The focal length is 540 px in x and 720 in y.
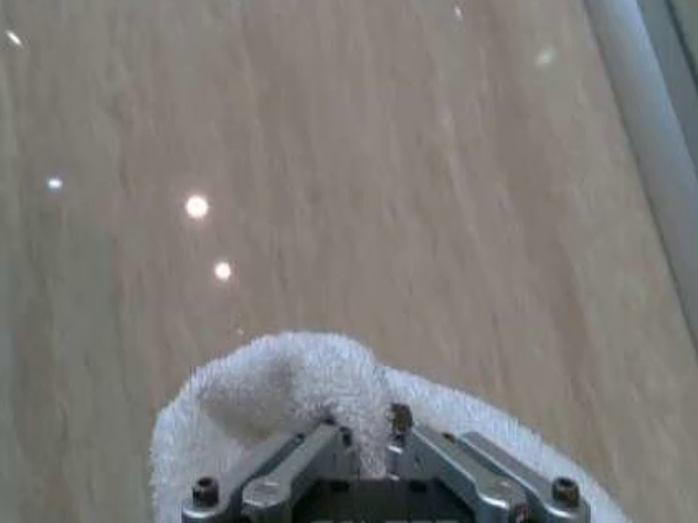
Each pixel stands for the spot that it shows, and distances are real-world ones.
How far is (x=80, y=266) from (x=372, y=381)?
0.19 m

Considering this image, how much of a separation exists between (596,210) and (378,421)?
0.21m

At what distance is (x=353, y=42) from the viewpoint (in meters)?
0.34

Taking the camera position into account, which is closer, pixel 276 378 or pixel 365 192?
pixel 276 378

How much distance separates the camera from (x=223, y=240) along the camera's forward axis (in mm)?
302

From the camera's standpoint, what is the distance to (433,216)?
0.32 meters

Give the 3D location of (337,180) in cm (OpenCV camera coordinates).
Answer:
(-0.7, -3.6, 31.5)

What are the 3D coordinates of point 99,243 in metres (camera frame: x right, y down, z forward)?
(-0.140, -0.008, 0.296)

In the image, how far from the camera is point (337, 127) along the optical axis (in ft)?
1.06

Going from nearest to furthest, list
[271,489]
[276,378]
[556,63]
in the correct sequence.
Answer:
[271,489], [276,378], [556,63]

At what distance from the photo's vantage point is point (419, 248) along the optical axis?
31.2 centimetres

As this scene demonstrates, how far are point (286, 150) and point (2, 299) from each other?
167 millimetres

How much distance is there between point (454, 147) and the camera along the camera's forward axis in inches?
12.81

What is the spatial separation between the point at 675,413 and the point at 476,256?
0.13 metres

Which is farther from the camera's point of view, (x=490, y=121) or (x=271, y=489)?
(x=490, y=121)

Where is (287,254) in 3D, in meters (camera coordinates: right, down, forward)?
(-0.035, -0.003, 0.304)

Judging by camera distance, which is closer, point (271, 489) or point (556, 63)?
point (271, 489)

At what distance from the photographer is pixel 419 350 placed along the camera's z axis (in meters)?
0.30

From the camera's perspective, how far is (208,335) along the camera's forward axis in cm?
29.1

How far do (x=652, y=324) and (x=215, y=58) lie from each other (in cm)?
28.5

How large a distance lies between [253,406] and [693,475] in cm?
25.3

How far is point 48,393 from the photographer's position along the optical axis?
0.912 ft

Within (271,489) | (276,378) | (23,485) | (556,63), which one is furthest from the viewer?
(556,63)
